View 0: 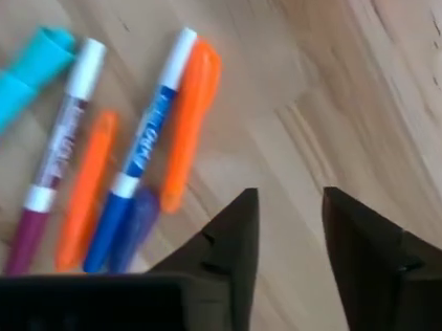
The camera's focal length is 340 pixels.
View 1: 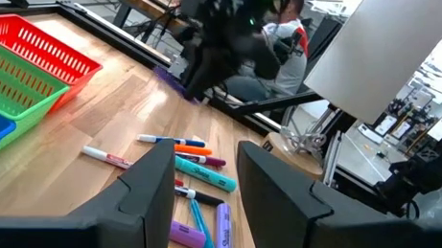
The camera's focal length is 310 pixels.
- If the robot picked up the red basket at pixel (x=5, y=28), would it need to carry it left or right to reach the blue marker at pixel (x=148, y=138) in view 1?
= right
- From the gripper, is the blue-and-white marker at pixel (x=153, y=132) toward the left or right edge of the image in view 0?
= left
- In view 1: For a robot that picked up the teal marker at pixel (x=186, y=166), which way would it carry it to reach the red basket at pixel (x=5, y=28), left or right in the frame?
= left
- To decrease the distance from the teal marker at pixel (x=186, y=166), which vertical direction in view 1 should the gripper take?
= down
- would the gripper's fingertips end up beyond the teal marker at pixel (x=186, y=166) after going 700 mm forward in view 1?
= yes
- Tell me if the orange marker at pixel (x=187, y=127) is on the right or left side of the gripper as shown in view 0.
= left
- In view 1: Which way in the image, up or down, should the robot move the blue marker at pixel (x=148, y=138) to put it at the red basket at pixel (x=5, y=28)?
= up
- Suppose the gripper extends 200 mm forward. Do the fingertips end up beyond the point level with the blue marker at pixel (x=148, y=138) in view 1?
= no
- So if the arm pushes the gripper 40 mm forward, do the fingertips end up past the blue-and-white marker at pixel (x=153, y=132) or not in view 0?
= no
